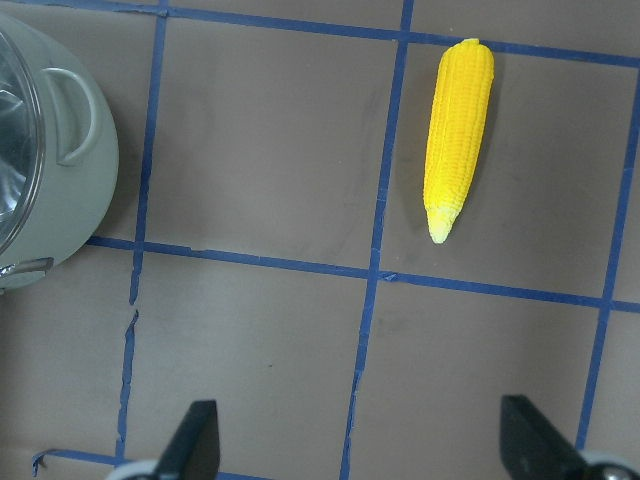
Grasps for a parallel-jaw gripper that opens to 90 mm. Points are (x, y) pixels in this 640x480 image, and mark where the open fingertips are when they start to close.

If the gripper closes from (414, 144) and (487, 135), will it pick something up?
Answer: Yes

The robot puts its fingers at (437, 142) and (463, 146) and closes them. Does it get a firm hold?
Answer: No

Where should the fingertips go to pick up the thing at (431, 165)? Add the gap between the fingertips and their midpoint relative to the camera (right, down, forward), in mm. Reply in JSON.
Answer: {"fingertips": [[414, 140], [485, 150]], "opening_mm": 68, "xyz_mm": [123, -92, 444]}

